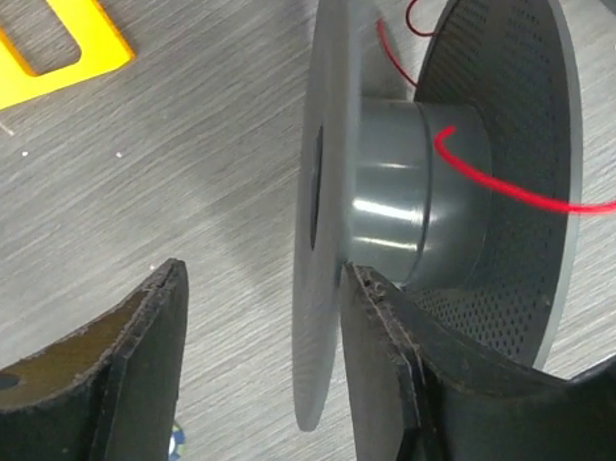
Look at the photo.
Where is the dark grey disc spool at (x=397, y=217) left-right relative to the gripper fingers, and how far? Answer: 44 mm right
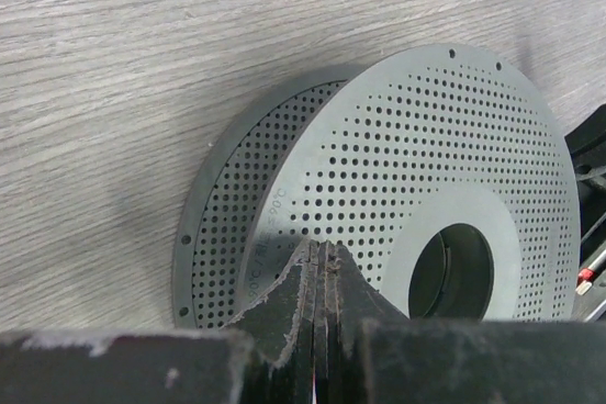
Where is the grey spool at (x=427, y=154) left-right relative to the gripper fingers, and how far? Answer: 38 mm right
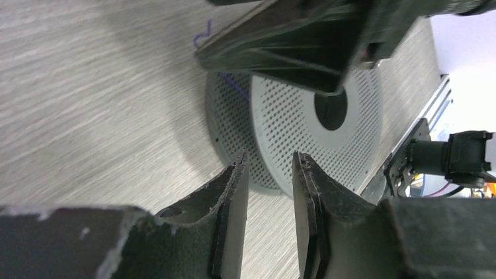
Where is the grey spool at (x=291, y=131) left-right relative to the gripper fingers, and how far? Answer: 12 mm right
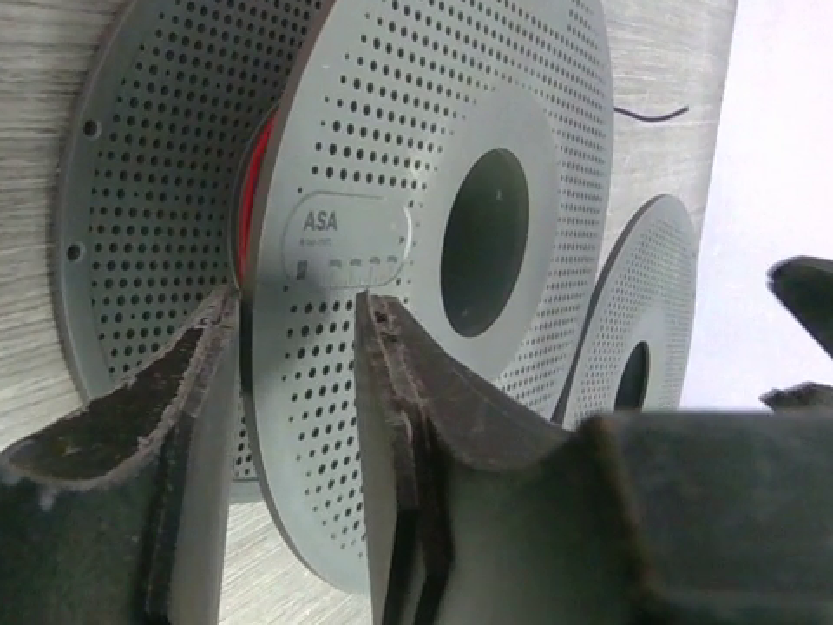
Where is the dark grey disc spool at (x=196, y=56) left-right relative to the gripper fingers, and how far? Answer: 30 mm left
